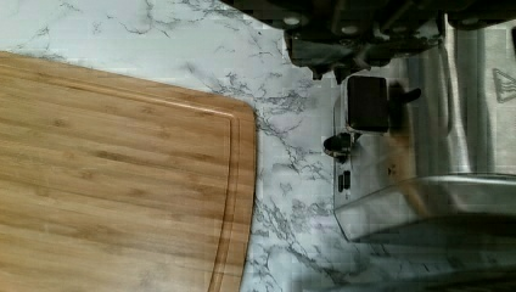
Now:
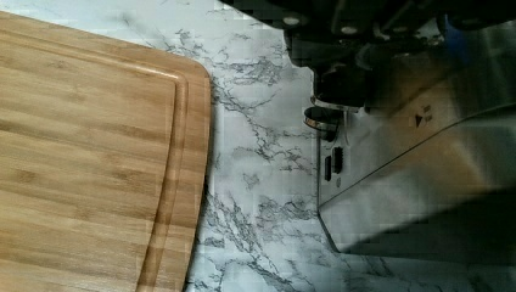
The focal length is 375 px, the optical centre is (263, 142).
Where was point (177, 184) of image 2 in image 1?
[235, 194]
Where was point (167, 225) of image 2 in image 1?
[231, 223]
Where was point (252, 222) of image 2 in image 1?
[287, 218]
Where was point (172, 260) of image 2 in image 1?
[236, 247]
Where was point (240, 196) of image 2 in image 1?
[278, 200]
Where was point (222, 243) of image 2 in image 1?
[267, 234]
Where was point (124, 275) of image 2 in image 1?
[206, 257]
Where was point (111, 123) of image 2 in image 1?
[188, 152]
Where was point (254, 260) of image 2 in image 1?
[290, 246]
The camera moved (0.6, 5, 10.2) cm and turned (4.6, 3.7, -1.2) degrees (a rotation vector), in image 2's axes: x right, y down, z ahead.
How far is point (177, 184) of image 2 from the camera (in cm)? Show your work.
In image 1: (235, 194)
Lens distortion: small
Without the rotation = (235, 194) rotated by (-4.6, -3.7, 1.2) degrees = (208, 225)
Disparity in y = 225 − 184 = 41 px
Pixels from centre = 225 − 142 = 83 px
Depth = (focal length × move down − pixels from centre × move ahead) / disparity = (375 × 5 − 83 × 10.2) / 41 = (1875 − 846.6) / 41 = 1028.4 / 41 = 25.1 cm
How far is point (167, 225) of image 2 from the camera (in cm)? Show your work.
In image 1: (231, 223)
Lens distortion: small
Without the rotation = (231, 223) rotated by (-4.6, -3.7, 1.2) degrees = (203, 255)
Disparity in x = 203 − 167 = 36 px
Pixels from centre = 203 − 263 = -60 px
Depth = (focal length × move right − pixels from centre × move ahead) / disparity = (375 × 0.6 − (-60) × 10.2) / 36 = (225 − (-612)) / 36 = 837 / 36 = 23.2 cm
